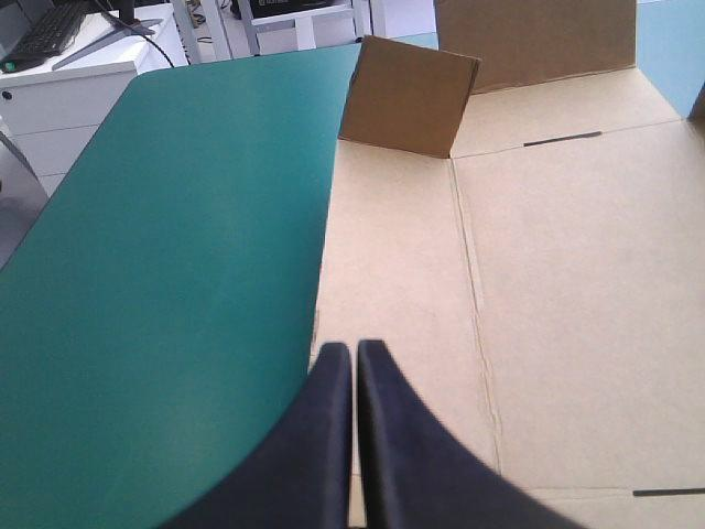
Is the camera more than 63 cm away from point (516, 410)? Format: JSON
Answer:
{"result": false}
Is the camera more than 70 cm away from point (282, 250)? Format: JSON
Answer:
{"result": false}
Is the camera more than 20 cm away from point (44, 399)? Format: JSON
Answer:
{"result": true}
